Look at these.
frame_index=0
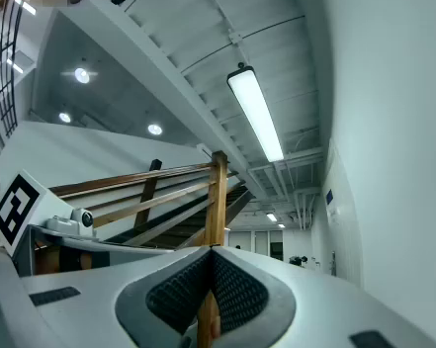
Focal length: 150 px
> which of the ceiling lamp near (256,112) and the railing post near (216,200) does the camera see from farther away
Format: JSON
{"answer": "railing post"}
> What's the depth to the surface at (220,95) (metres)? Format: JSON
{"answer_m": 1.42}
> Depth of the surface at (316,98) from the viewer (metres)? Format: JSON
{"answer_m": 1.30}
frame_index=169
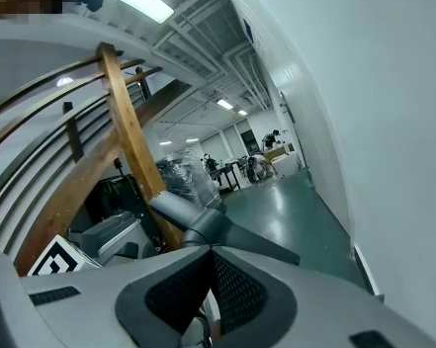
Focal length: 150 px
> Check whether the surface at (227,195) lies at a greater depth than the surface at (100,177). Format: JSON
{"answer": true}
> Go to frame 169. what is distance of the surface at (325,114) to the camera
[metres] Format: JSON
{"answer_m": 0.51}
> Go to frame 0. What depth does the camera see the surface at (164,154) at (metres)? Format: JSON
{"answer_m": 2.92}
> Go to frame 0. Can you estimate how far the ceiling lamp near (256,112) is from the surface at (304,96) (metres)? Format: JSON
{"answer_m": 0.65}
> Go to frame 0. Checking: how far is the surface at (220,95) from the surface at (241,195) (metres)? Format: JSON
{"answer_m": 1.77}
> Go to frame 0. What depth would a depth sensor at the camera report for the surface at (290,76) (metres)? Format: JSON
{"answer_m": 1.16}
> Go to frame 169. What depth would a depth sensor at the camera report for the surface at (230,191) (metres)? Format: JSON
{"answer_m": 3.54}
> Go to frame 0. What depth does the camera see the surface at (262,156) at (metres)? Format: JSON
{"answer_m": 2.31}
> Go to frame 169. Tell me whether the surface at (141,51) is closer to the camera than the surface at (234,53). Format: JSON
{"answer": true}
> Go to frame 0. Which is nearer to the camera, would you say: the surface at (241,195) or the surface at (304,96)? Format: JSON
{"answer": "surface at (304,96)"}
